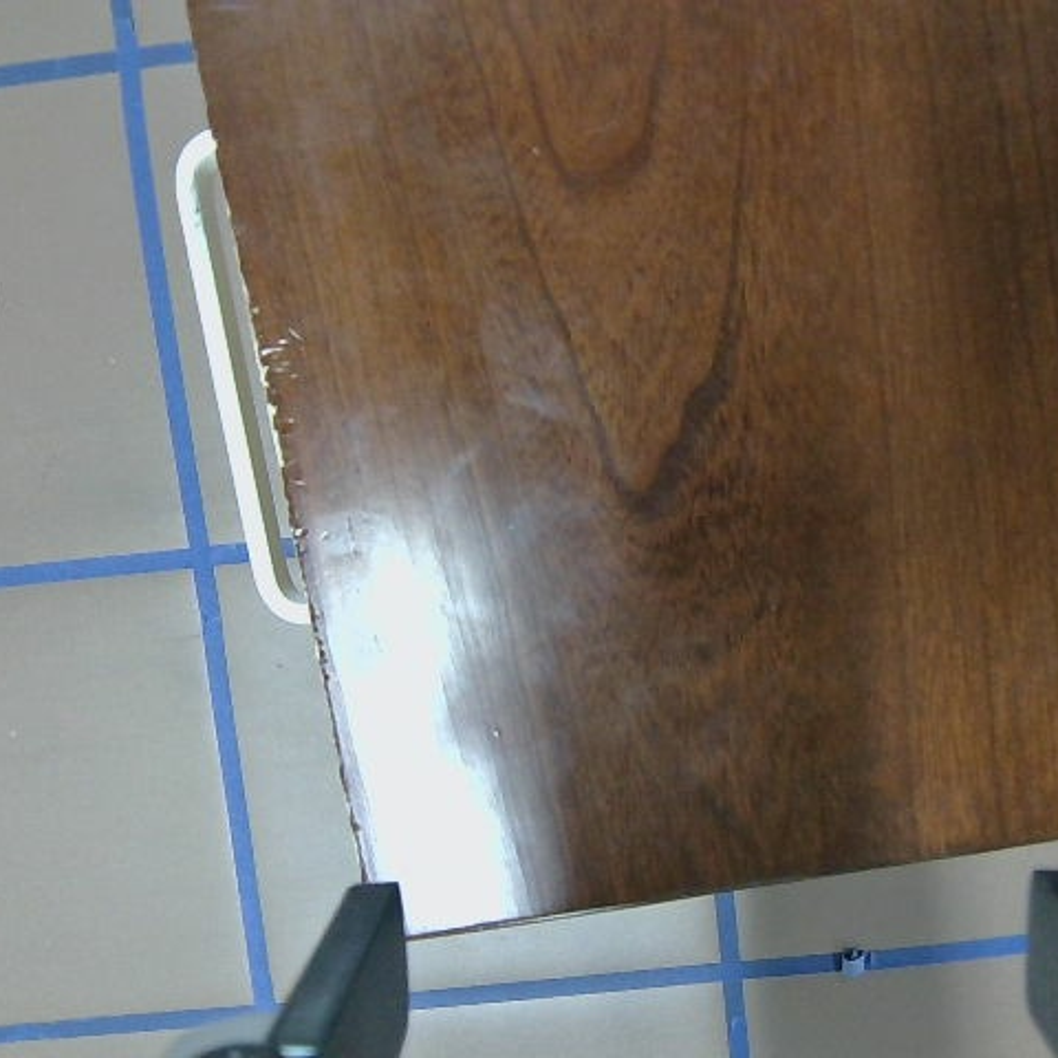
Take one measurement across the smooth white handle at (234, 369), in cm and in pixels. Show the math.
Real size ≈ 17.8 cm
Endpoints: (189, 142), (284, 618)
Size in pixels = √((284 - 189)² + (618 - 142)²) = 485 px
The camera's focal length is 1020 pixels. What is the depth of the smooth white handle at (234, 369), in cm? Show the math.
Depth = focal length · real size / size in pixels = 1020 · 17.8 / 485 = 37.4 cm
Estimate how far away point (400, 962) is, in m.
0.143
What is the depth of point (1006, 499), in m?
0.289
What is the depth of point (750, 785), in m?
0.299
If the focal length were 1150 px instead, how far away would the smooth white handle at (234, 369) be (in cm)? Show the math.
Depth = focal length · real size / size in pixels = 1150 · 17.8 / 485 = 42.2 cm
